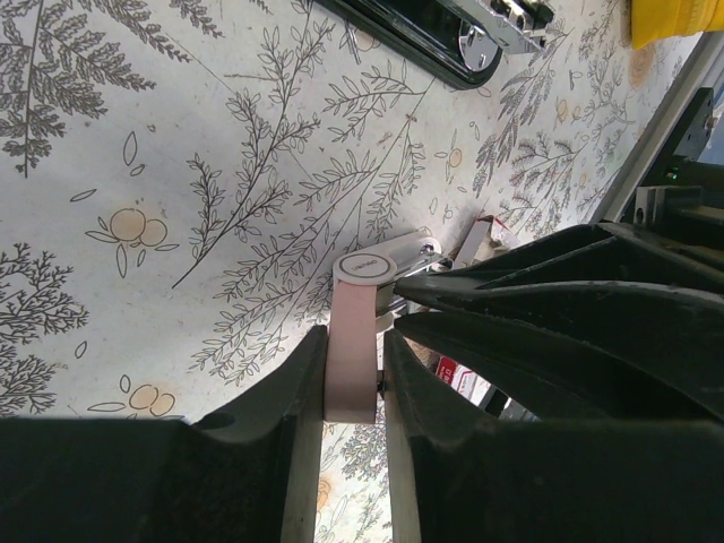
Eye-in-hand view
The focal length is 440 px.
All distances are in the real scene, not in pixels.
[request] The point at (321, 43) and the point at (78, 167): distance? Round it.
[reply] Just about 9 centimeters.
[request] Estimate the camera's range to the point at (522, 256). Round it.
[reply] 17 centimeters or so.
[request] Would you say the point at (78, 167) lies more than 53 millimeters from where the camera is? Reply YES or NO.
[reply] YES
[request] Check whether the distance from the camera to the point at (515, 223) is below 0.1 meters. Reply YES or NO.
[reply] NO
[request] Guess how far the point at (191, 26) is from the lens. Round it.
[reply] I'd estimate 12 centimeters.
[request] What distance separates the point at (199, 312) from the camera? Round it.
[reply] The camera is 15 centimeters from the point at (199, 312).
